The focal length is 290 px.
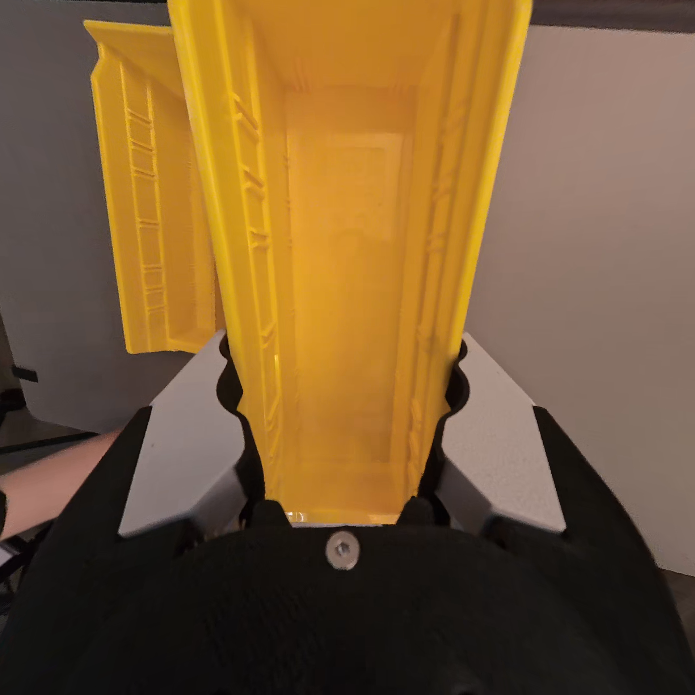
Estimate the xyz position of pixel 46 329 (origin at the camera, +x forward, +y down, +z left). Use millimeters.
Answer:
(455, -28, 469)

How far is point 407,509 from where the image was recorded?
0.060 m

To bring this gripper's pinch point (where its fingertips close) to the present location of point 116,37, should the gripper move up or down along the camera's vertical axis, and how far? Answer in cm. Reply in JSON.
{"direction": "up", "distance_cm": 23.3}

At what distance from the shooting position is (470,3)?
0.103 meters

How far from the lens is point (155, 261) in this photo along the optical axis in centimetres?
32.6

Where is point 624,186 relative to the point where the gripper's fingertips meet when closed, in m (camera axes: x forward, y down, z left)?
(0.133, -0.145, -0.274)

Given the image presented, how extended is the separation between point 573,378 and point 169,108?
0.542 meters

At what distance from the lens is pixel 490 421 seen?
0.080m

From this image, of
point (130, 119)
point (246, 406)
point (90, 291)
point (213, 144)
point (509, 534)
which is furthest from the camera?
point (90, 291)

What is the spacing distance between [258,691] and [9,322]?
2.228ft

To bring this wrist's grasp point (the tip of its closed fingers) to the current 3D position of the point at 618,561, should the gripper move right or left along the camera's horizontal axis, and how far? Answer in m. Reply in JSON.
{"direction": "right", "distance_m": 0.050}

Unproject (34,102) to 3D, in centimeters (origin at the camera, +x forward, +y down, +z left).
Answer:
(34.9, -29.3, 37.4)

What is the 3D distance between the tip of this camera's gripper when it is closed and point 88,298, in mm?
468

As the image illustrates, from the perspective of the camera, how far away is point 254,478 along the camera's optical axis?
0.076m

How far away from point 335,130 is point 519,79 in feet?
0.789

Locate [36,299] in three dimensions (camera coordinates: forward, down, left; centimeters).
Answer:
(44.0, -7.3, 46.9)

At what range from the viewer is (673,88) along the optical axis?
0.259 meters

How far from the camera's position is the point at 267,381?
15.3 centimetres

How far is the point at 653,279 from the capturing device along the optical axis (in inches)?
12.09

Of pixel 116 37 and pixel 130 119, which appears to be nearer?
pixel 116 37

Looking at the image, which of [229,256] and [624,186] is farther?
[624,186]

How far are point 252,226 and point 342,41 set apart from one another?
0.308ft

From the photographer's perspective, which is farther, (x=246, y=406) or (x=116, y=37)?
(x=116, y=37)

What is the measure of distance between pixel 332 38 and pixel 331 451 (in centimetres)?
24.8

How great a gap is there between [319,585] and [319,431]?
19.1cm

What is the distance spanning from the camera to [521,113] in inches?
11.09

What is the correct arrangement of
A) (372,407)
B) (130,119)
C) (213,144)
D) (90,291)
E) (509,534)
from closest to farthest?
1. (509,534)
2. (213,144)
3. (372,407)
4. (130,119)
5. (90,291)
